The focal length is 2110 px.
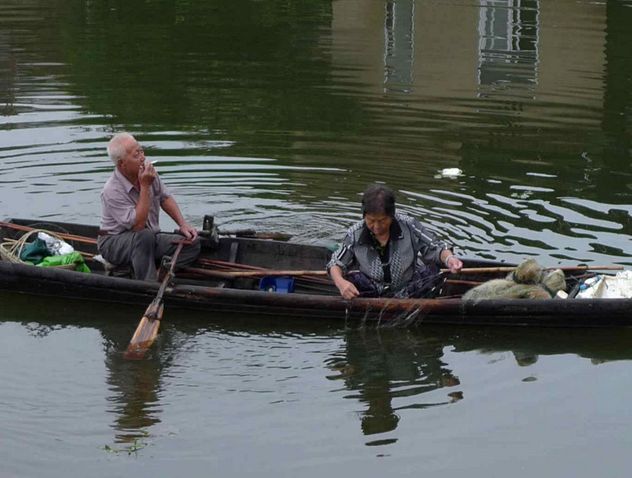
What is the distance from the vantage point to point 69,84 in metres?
32.2

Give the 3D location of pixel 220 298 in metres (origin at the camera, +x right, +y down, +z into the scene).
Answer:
(-0.79, 0.49, 17.48)

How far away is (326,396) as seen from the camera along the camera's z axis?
50.4 feet

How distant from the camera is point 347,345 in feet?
55.7

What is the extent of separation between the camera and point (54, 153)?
26065 millimetres

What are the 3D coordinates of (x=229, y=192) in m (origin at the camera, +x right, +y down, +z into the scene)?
(-0.97, -0.51, 23.55)

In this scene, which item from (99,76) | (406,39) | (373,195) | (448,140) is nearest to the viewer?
(373,195)

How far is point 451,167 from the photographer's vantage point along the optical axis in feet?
82.4

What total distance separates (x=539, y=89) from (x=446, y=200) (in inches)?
408

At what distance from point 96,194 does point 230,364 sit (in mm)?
7587

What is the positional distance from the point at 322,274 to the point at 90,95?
13.9m

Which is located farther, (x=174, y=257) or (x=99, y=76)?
(x=99, y=76)

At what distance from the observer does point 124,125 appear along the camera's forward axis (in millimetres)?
28169

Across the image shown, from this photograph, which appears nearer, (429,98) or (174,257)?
(174,257)

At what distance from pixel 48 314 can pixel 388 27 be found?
22.8 metres

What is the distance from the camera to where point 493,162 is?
25.5m

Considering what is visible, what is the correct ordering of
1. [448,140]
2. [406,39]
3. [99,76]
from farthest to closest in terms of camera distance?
[406,39]
[99,76]
[448,140]

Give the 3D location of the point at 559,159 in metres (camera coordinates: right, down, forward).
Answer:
(2.95, -0.97, 25.59)

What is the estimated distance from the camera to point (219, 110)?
29427mm

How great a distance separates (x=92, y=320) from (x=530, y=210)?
20.0 ft

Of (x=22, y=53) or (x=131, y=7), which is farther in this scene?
(x=131, y=7)

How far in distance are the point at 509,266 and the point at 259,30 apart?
2243 centimetres

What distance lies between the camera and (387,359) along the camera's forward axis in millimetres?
16577
